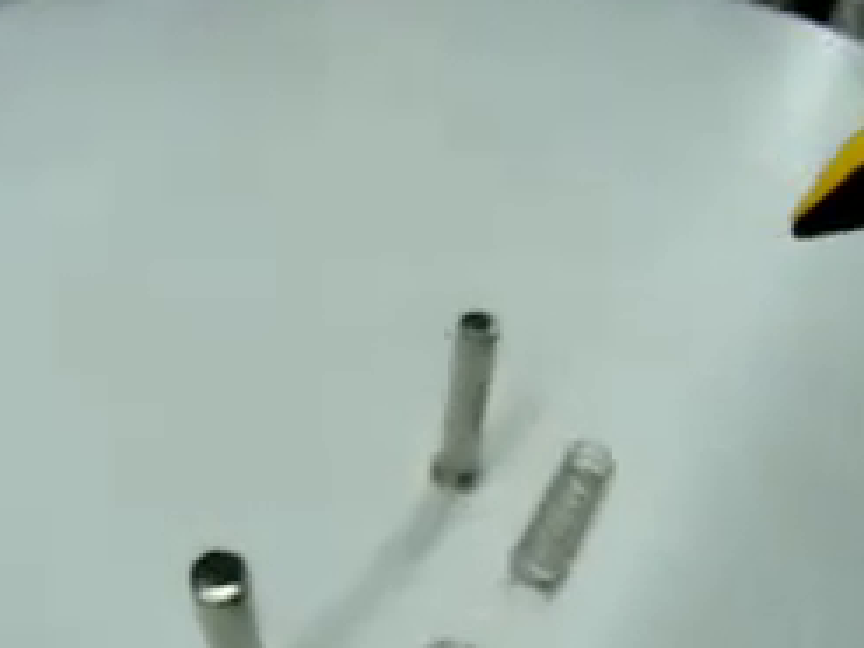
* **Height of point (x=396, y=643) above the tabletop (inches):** 0.0
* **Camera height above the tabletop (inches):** 6.7
